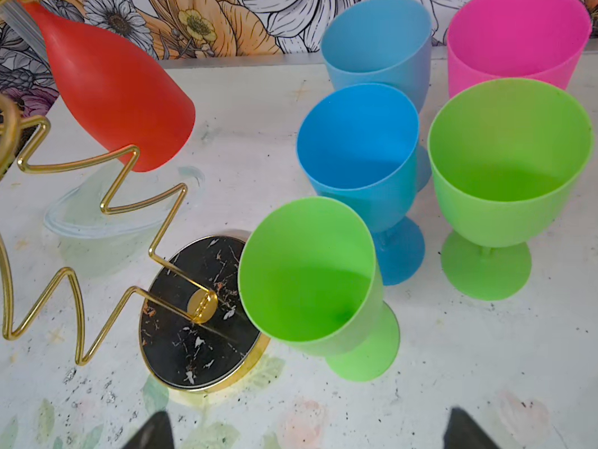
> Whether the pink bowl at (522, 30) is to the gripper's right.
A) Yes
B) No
A)
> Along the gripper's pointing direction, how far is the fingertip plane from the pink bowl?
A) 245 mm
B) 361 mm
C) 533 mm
A)
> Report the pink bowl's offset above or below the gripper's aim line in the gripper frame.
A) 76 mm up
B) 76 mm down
A)
